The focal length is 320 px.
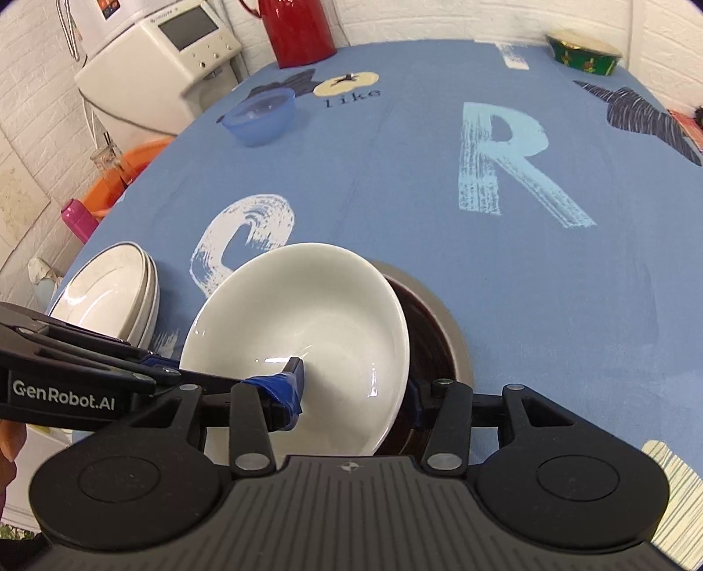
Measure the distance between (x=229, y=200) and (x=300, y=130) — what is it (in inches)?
5.41

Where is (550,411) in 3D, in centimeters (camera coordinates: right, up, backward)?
(5.3, -3.3, -7.0)

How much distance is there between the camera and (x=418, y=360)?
0.450 ft

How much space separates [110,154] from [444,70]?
798 millimetres

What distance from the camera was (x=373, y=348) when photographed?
138 mm

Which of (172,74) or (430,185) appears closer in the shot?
(430,185)

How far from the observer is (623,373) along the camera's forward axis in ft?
0.47

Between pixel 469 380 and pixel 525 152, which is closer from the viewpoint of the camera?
pixel 469 380

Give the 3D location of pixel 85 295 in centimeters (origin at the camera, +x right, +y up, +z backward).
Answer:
(-28.6, -1.0, -26.7)

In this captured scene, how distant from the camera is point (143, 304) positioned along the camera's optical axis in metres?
0.21

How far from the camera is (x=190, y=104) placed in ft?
2.09

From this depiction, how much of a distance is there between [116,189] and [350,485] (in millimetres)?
962

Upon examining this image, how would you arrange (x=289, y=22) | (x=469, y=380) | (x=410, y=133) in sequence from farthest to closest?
(x=289, y=22) → (x=410, y=133) → (x=469, y=380)

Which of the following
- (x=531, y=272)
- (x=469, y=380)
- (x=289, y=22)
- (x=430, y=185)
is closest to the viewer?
(x=469, y=380)

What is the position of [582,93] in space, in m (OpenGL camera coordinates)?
(0.337, 0.281, -0.326)

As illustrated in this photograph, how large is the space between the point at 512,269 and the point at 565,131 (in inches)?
8.65

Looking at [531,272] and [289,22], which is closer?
[531,272]

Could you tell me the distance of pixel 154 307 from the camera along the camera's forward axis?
225 millimetres

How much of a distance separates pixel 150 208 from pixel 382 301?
39.2 cm

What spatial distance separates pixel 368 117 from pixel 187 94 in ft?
1.79

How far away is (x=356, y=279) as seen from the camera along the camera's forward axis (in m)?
0.13

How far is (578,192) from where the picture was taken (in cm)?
22.6

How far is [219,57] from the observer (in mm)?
606
